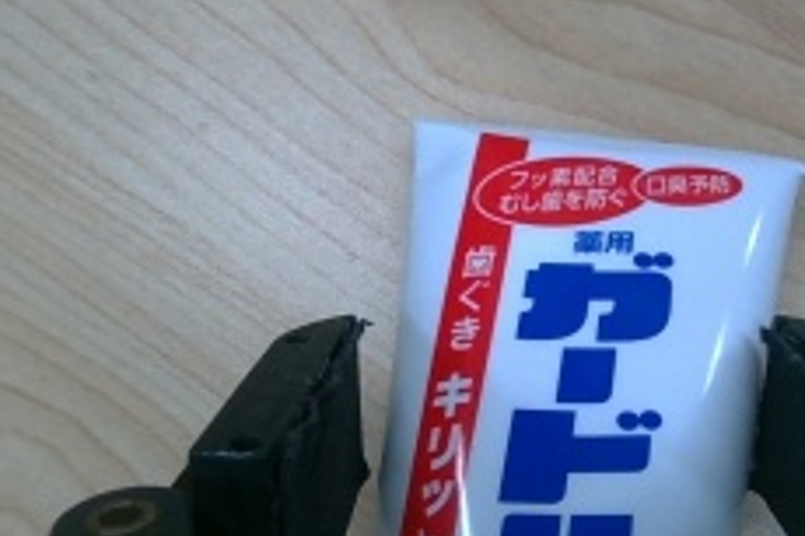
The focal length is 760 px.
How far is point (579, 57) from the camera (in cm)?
13.4
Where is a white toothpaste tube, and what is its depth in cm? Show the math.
Location: (596, 429)
Edges: (390, 428), (748, 470)
Size in pixels = sqrt((748 - 390)^2 + (470 - 428)^2) = 360 px
True size: about 4.0 cm
Depth = focal length * true size / size in pixels = 760 * 4.0 / 360 = 8.4 cm
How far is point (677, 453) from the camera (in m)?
0.09
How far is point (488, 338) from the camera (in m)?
0.10
